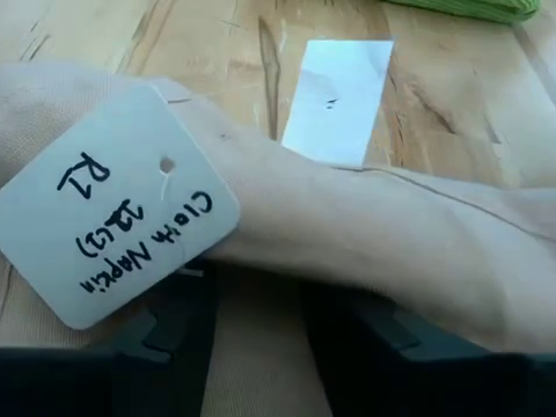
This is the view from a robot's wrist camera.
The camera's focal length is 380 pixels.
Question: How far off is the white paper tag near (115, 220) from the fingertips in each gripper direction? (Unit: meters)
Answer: 0.036 metres to the left; 0.023 metres up; 0.014 metres back

